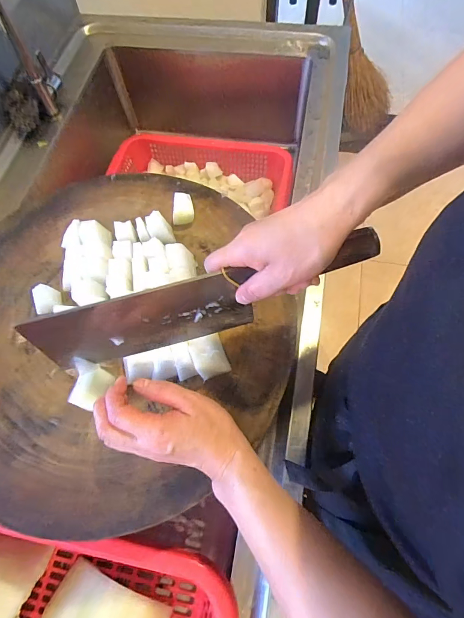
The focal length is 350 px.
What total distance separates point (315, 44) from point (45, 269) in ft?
2.516

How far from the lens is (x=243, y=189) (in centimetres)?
87.3

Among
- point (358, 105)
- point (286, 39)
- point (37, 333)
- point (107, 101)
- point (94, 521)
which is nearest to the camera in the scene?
point (37, 333)

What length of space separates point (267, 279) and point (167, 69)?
2.887 feet

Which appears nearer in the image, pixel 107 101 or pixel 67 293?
pixel 67 293

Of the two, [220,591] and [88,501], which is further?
[220,591]

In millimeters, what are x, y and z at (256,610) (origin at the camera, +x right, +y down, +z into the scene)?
(28, 343, 397)

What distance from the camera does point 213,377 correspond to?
0.398 m

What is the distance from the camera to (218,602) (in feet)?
1.283

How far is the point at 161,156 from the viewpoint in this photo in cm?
91.4

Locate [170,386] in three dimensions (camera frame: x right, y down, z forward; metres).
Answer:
(-0.057, 0.073, 0.326)

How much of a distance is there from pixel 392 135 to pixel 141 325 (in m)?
0.257

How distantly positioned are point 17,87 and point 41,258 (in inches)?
18.17

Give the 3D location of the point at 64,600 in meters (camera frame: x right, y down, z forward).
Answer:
(-0.234, 0.406, 0.487)

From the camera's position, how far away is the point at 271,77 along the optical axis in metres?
0.895

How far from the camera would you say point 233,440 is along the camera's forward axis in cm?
31.9

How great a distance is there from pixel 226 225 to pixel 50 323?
10.63 inches

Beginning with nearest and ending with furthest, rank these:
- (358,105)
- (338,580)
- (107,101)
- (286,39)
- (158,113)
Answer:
1. (338,580)
2. (286,39)
3. (107,101)
4. (158,113)
5. (358,105)

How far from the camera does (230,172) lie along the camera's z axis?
3.004ft

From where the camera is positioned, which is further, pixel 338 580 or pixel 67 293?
pixel 67 293

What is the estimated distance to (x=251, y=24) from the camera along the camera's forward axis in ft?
2.702

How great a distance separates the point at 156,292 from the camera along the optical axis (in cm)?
29.8

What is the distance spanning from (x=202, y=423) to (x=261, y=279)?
137 mm
